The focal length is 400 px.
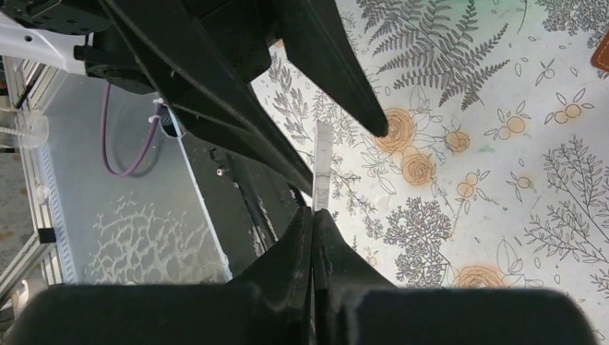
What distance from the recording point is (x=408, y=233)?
0.34 metres

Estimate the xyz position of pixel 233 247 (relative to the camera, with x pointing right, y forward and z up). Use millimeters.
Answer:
(-79, 451, -84)

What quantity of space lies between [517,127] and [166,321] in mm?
309

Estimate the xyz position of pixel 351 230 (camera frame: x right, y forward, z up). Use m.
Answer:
(0.043, 0.368, -0.053)

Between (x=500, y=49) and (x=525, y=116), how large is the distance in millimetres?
56

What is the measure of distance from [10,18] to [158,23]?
20.8cm

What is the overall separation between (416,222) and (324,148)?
213 mm

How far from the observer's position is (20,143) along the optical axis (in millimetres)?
751

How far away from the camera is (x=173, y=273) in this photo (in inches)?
20.30

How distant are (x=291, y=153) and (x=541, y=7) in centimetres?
23.9

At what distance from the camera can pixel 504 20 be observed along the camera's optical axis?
11.65 inches

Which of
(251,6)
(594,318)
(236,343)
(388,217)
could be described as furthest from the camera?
(388,217)

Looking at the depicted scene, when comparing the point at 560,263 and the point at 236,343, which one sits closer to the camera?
the point at 236,343

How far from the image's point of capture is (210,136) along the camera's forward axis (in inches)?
7.88

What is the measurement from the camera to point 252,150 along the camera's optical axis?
0.626ft

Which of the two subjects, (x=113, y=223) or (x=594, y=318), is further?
(x=113, y=223)

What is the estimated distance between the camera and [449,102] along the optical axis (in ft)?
1.04

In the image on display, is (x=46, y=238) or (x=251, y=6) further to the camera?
(x=46, y=238)

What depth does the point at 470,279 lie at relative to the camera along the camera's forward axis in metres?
0.30

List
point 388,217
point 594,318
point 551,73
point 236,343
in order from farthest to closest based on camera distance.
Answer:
point 388,217
point 551,73
point 594,318
point 236,343

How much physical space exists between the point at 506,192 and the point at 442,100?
8.8cm

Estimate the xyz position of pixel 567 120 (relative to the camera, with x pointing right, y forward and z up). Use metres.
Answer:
(0.182, 0.269, 0.036)

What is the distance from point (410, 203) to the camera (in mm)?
335
